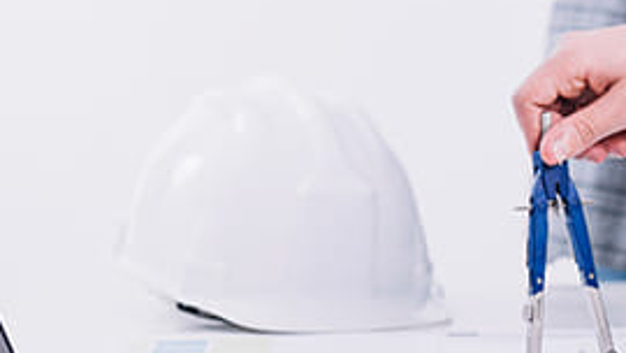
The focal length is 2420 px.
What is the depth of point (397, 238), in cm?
189.0
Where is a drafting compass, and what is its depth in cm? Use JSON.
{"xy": [536, 261], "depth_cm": 156.0}
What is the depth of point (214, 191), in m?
1.863
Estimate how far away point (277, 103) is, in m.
1.919
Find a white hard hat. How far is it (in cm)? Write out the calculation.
Position in the image: (281, 217)
Opposite edges: (144, 168), (432, 272)
Span in the image = sqrt((432 - 144)**2 + (272 - 168)**2) = 306 px
Physical span ~ 23.6 cm
Depth = focal length * physical span / span in the image = 2420 * 23.6 / 306 = 186.6 cm
